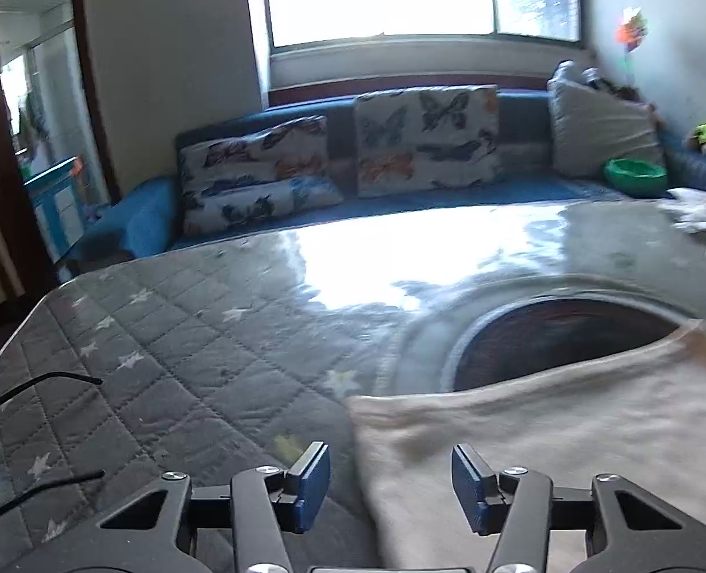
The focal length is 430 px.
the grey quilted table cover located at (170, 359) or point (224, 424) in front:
point (224, 424)
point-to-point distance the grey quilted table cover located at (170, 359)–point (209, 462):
12.3 centimeters
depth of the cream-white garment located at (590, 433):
20.5 centimeters
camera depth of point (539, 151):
175.7 centimeters
